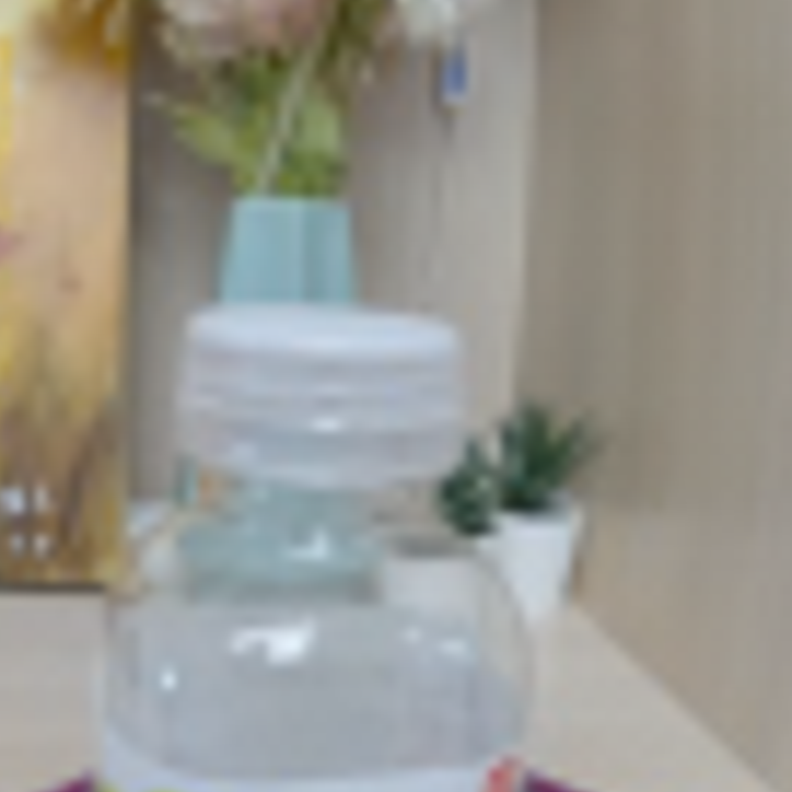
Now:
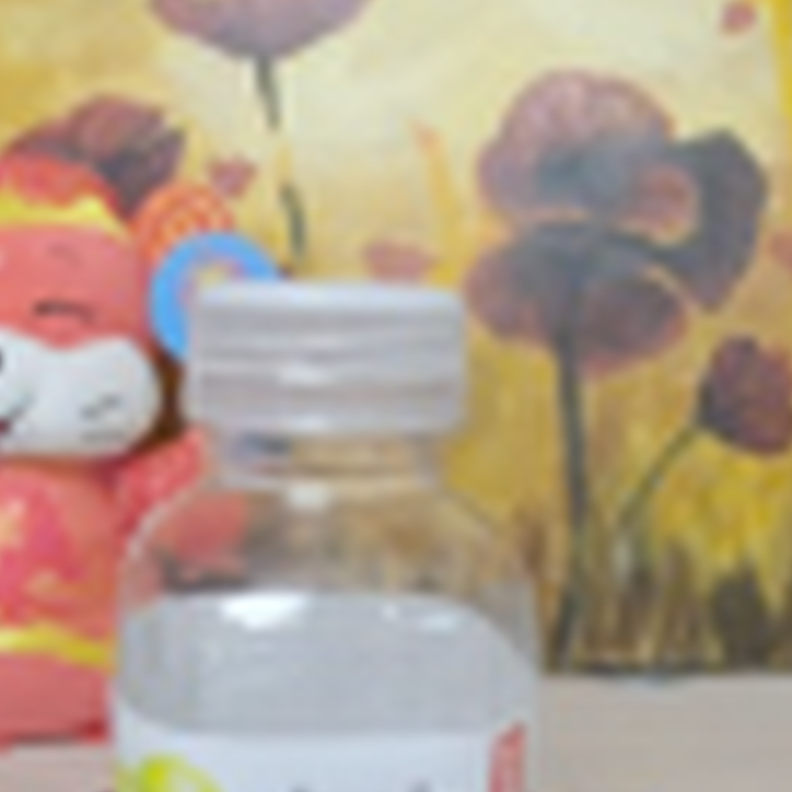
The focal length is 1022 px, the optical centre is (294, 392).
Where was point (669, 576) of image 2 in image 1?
out of view
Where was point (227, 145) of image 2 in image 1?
out of view
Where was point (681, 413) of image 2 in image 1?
out of view
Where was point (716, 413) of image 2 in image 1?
out of view
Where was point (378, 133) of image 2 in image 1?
out of view
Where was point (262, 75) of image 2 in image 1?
out of view
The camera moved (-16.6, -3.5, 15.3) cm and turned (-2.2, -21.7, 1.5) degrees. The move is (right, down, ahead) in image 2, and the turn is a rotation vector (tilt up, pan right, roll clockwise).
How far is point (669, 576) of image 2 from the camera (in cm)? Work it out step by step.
Match in image 1: out of view, so can't triangulate
Depth by eye ~ 38.5 cm
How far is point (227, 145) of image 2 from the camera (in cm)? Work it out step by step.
Match in image 1: out of view, so can't triangulate
Depth by eye ~ 43.0 cm
